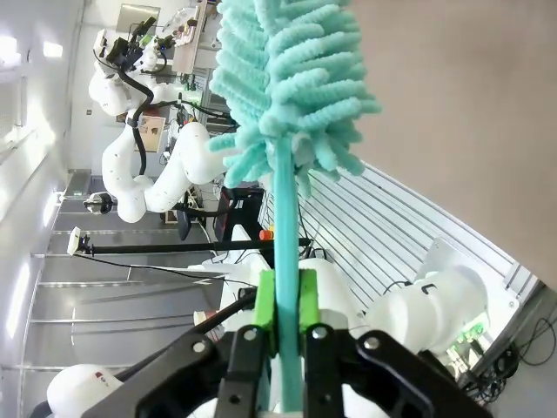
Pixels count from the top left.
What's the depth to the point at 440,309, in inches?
16.9 in.
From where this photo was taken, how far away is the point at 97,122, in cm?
540.1 cm.
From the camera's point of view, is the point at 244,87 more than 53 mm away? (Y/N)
Y.
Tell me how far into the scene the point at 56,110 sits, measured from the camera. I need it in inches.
155.7 in.
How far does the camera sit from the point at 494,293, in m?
0.472 m.
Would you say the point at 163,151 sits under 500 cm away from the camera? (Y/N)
Y.
